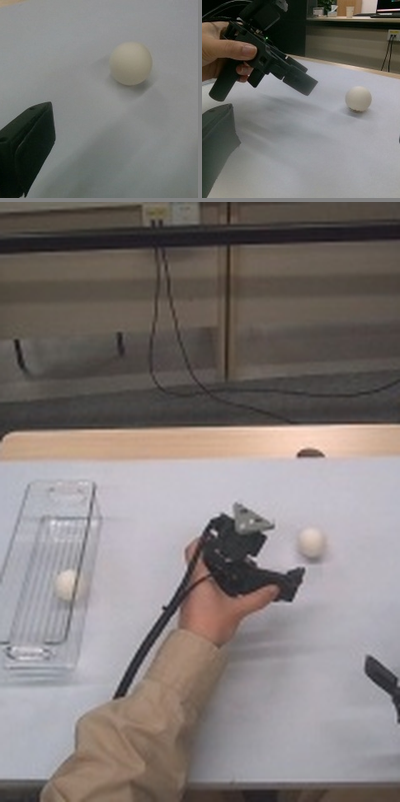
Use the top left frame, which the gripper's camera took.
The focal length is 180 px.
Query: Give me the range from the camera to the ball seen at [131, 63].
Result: 15.2 cm
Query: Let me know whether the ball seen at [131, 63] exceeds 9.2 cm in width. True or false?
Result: False
